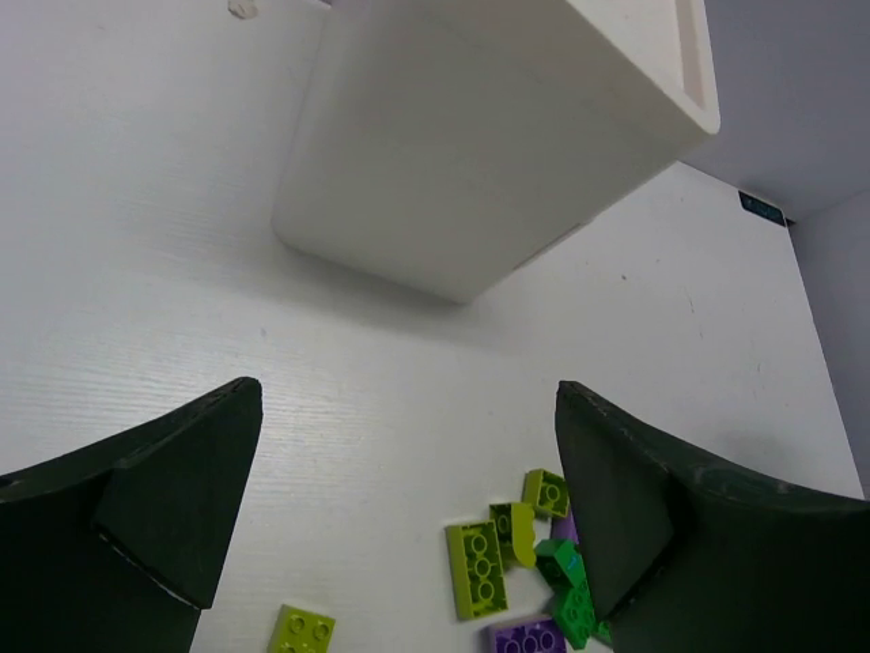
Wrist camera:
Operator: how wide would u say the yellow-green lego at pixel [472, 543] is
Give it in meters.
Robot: 0.038 m.
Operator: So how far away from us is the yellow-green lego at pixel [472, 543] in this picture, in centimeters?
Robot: 39.0 cm.
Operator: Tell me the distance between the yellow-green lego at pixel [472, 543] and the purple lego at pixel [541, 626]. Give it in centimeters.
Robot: 8.6 cm.
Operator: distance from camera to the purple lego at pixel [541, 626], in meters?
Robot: 0.399 m.
